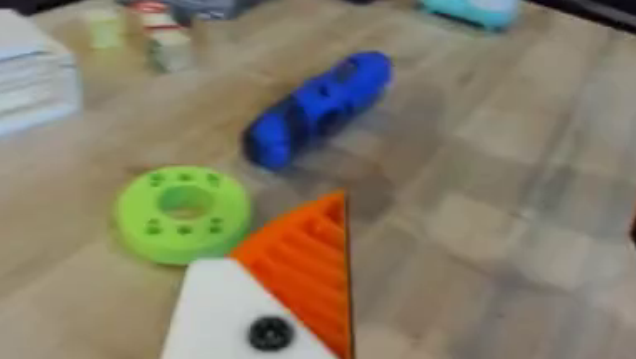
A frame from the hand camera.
Relative to the camera, the blue screwdriver at pixel <321, 106> sits at a depth of 52 cm.
Point <269, 19> lies at roughly 74 cm from the camera.
Relative to the camera, point <555, 206> is deeper than point <17, 306> by 14 cm.
The camera's distance to point <429, 14> is greater than its distance to point <606, 333> by 44 cm.
